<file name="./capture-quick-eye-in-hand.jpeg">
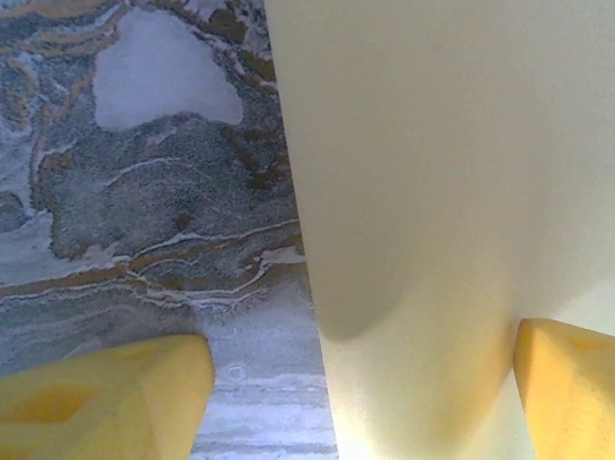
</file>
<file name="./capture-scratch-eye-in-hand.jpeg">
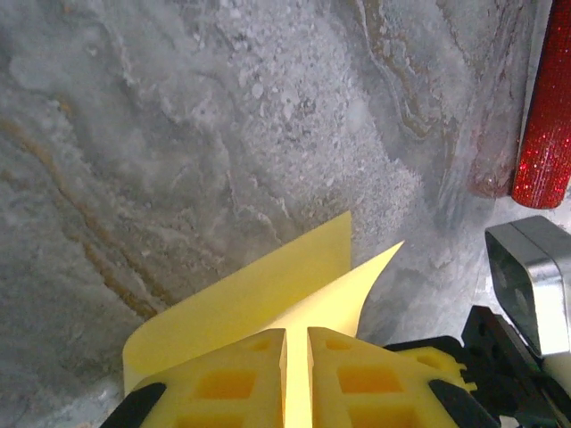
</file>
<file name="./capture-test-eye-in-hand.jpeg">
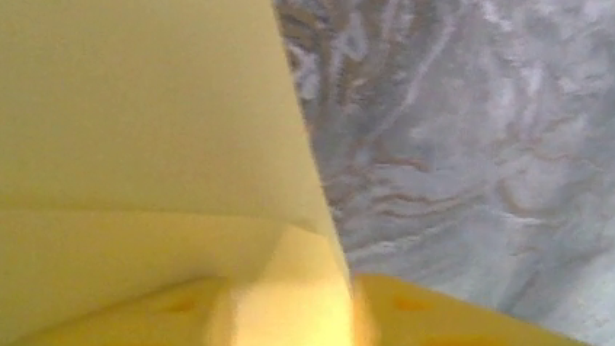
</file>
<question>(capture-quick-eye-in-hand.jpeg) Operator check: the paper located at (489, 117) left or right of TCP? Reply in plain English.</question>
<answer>The answer is right.</answer>
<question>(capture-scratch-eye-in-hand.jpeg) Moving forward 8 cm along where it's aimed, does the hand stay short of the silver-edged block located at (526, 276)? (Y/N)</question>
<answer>N.</answer>
